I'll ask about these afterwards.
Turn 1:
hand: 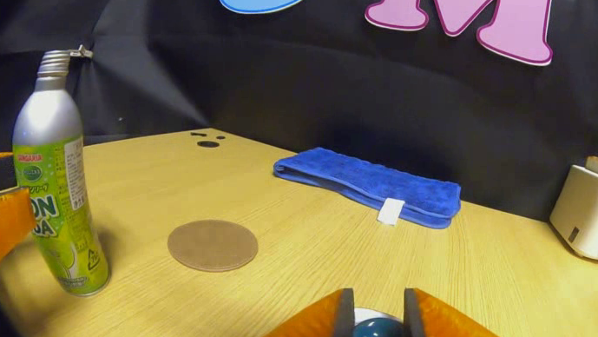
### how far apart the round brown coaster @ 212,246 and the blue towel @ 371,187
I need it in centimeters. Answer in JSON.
{"value_cm": 32.9}

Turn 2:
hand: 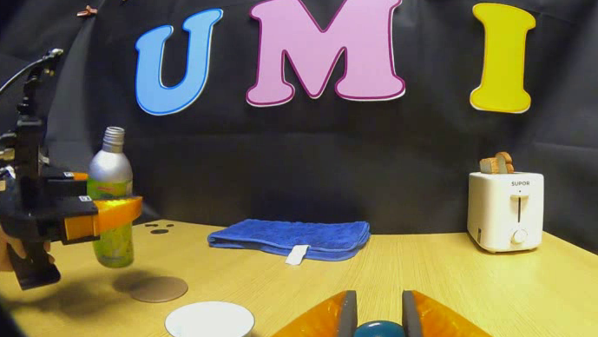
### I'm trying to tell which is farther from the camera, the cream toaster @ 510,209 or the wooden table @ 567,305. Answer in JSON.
{"value": "cream toaster"}

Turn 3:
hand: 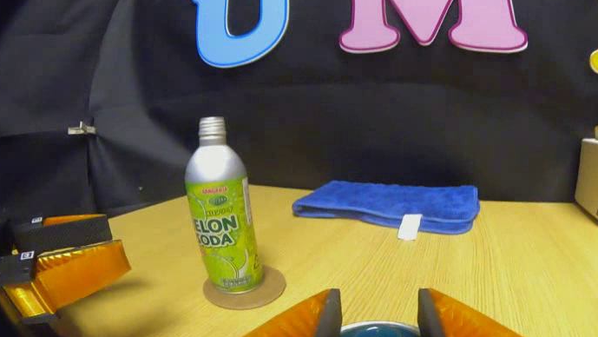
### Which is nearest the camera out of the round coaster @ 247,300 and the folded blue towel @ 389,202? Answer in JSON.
{"value": "round coaster"}

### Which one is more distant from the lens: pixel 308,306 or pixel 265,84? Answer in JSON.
{"value": "pixel 265,84"}

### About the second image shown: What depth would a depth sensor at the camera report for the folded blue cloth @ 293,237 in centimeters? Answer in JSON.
{"value_cm": 61.8}

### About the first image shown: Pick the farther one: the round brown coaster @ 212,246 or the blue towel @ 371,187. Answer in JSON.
{"value": "blue towel"}

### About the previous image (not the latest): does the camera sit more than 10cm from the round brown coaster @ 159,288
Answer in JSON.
{"value": true}

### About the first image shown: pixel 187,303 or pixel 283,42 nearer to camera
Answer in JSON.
{"value": "pixel 187,303"}

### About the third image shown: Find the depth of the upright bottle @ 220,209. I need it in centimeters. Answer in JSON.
{"value_cm": 24.8}

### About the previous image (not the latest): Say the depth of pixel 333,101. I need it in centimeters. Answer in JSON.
{"value_cm": 65.5}

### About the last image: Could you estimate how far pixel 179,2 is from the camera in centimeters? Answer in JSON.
{"value_cm": 73.4}

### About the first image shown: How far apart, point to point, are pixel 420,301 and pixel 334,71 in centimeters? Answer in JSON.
{"value_cm": 58.1}

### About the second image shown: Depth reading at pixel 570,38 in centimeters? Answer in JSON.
{"value_cm": 37.7}

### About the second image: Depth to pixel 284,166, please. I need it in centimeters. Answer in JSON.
{"value_cm": 72.7}

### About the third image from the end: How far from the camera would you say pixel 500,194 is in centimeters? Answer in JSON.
{"value_cm": 51.2}

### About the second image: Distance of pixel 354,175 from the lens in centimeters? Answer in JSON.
{"value_cm": 67.7}

